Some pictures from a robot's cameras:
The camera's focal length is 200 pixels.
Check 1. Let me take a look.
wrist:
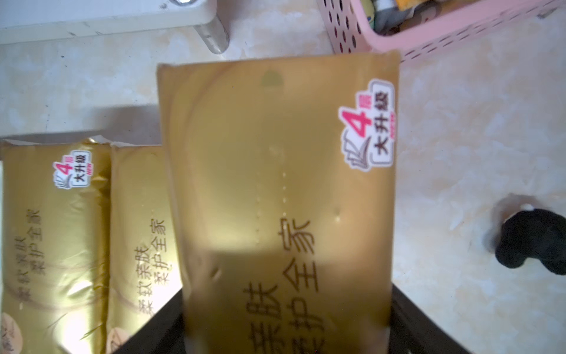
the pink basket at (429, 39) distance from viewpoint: 13 cm
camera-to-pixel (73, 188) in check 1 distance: 14 cm
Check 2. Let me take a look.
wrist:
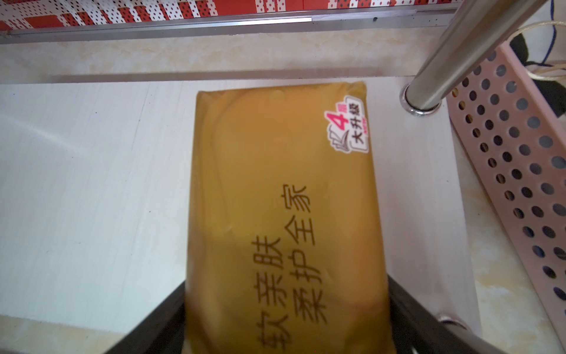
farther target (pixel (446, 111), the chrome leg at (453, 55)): pixel (446, 111)
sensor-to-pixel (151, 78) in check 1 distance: 22 cm
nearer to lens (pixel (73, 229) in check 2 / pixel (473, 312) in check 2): pixel (473, 312) in check 2
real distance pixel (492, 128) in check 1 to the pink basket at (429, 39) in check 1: 15 cm
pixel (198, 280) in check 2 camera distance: 6 cm
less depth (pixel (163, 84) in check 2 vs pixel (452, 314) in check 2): pixel (452, 314) in check 2
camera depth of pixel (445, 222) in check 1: 20 cm
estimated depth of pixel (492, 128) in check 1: 20 cm
